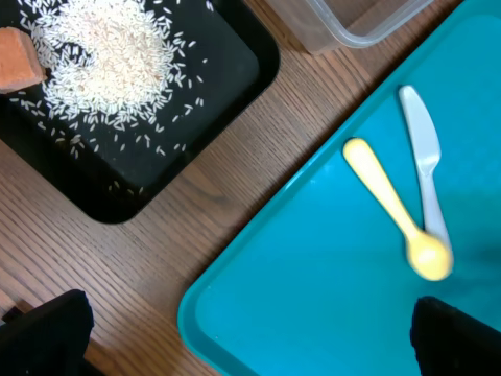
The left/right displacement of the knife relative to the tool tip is 15.4 cm right.
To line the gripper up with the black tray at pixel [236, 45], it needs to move 1.3 cm left.
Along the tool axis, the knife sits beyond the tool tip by 21.4 cm.
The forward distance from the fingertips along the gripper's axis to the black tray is 22.3 cm.
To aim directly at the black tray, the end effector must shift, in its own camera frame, up.
